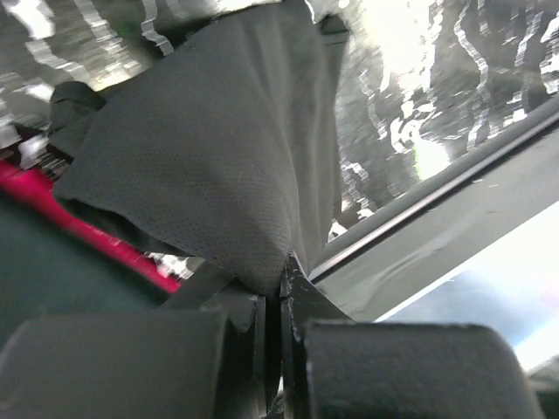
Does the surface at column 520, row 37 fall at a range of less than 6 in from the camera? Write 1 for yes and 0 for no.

0

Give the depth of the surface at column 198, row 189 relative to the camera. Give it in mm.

109

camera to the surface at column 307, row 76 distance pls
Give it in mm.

235

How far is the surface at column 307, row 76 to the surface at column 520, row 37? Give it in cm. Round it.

23

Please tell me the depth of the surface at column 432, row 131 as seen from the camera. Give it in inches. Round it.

13

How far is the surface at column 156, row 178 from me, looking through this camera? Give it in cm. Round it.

11

